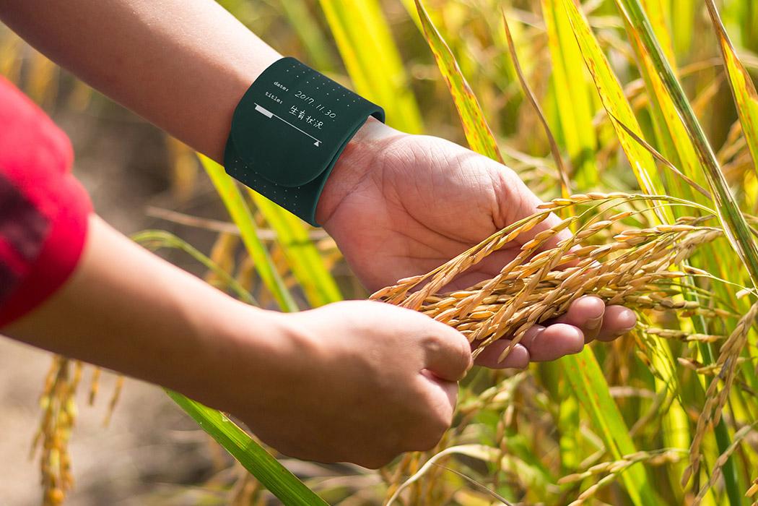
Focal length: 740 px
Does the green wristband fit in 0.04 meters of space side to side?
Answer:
No
